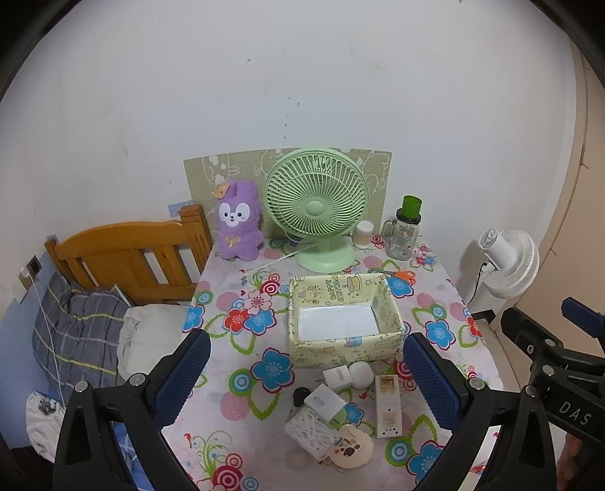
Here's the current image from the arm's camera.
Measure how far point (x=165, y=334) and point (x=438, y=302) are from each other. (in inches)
~28.8 in
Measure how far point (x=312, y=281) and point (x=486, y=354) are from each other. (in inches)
~18.3 in
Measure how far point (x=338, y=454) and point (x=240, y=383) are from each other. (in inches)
~8.9 in
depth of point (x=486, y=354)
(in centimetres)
~39.9 cm
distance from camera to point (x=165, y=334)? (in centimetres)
~52.9 cm
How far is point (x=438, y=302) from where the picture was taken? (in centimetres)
~53.3 cm
